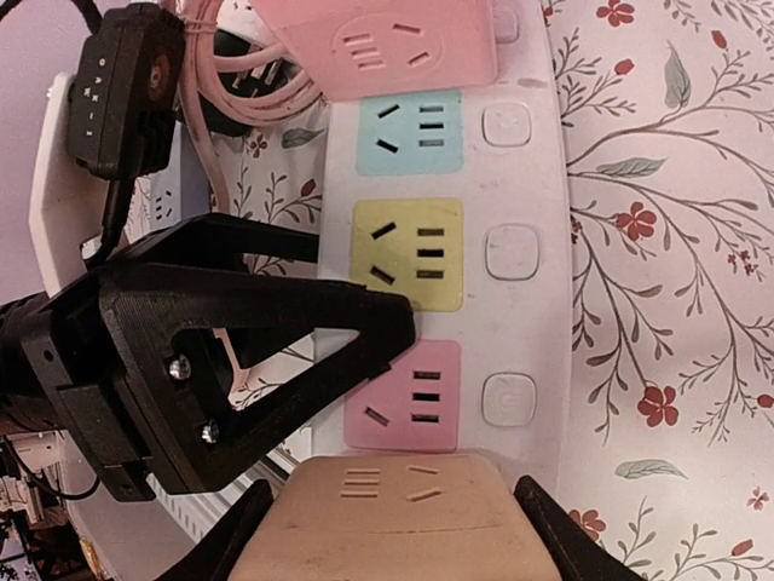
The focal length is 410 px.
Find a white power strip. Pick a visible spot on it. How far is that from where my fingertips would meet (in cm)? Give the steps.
Where the fingertips would meet: pixel (393, 501), depth ≈ 9.3 cm
White power strip: pixel (448, 208), depth ≈ 11.9 cm
Ahead = object depth − fingertip depth = 11.9 − 9.3 = 2.6 cm
Right of the fingertips ≈ 1.6 cm
Down from the fingertips ≈ -7.6 cm
Straight-line distance = √(ahead² + right² + down²) = √(2.6² + 1.6² + (-7.6)²) = 8.2 cm
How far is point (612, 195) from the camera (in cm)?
14.4
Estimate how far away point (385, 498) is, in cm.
7.8
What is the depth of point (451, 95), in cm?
12.2
